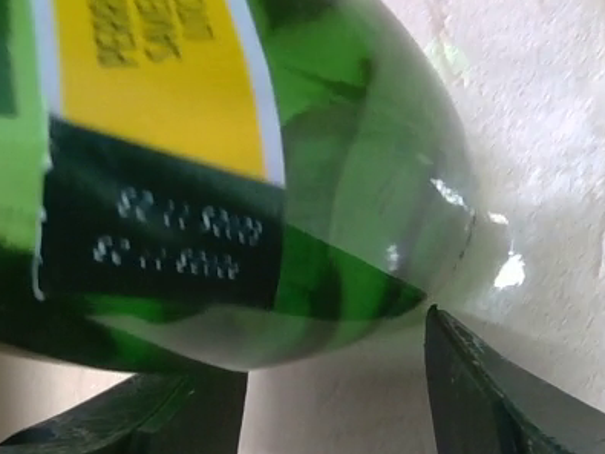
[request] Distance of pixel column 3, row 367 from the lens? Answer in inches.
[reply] Close to 8.2 inches.
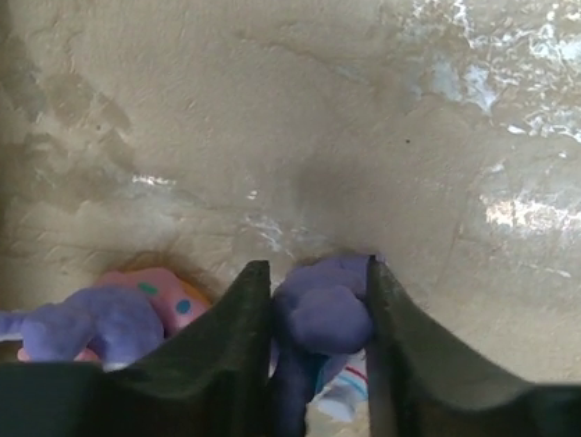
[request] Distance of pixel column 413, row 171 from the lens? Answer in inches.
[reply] Close to 6.9 inches.
